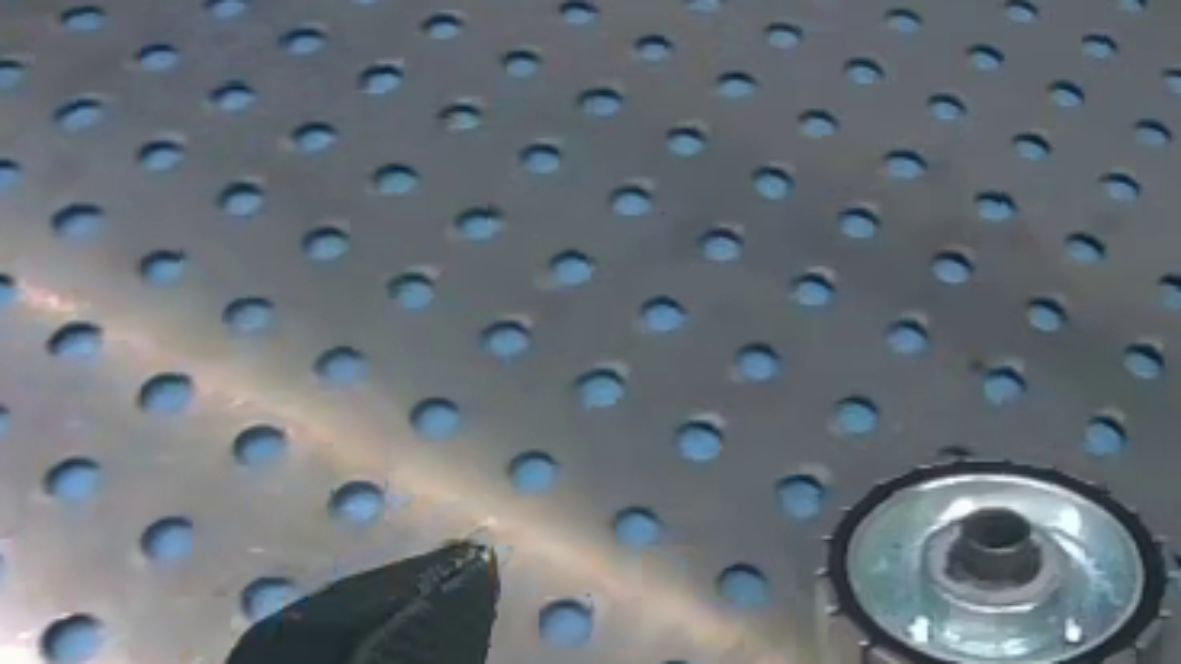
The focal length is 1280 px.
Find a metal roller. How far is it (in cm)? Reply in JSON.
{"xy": [993, 620], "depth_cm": 15.7}
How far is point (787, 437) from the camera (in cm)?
21.7
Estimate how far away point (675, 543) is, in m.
0.204
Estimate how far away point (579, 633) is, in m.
0.196
